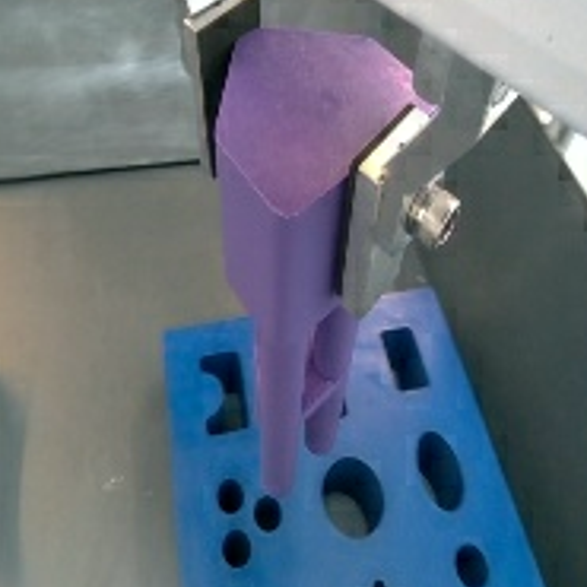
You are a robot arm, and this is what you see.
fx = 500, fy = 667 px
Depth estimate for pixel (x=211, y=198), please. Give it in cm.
~52.1 cm.
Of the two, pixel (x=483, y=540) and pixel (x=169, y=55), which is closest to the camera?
Pixel (x=483, y=540).
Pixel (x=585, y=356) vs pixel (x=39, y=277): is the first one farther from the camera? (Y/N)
N.
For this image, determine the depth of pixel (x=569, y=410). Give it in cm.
~36.4 cm.
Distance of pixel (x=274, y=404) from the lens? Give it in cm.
~17.3 cm.
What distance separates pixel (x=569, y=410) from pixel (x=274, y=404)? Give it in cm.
~28.3 cm.
